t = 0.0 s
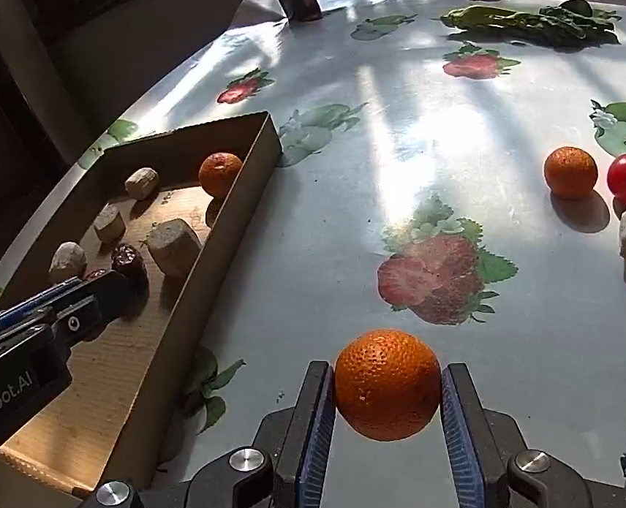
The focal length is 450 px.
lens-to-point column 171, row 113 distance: 0.529 meters
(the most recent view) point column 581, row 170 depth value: 0.221 meters
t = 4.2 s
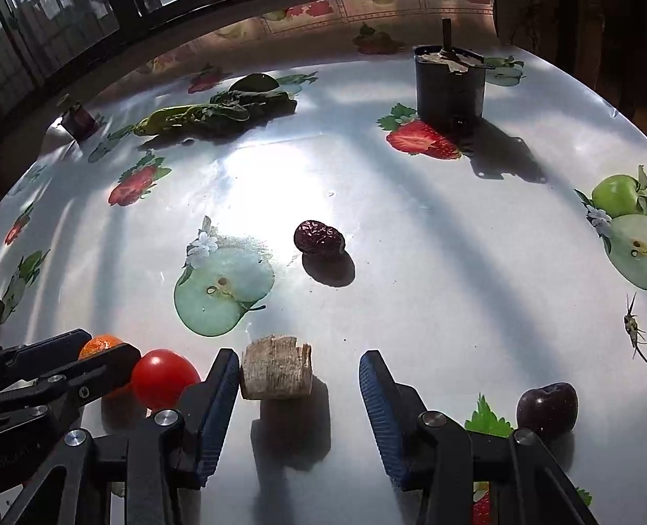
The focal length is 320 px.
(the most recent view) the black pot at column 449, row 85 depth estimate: 0.197 meters
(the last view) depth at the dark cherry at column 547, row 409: 0.085 meters
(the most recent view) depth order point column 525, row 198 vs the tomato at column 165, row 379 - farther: point column 525, row 198
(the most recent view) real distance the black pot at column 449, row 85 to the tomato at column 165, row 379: 0.255 meters
